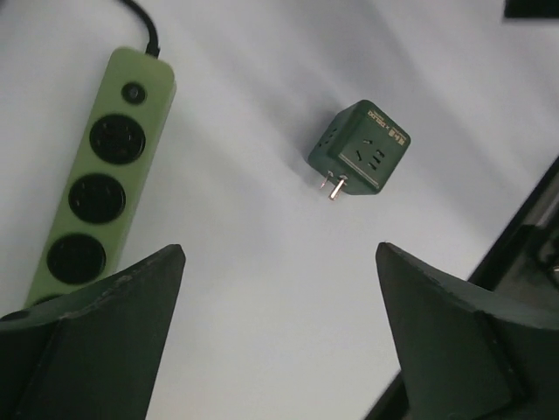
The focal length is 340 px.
Q1. To push the green power strip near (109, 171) closer to the metal prong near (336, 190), which way in the camera image should the gripper shove it, right or left?
1) right
2) left
A1. 1

Q2. Which side, left or right, should the arm veer to deliberately nudge the green power strip?
1) right
2) left
A2. 2

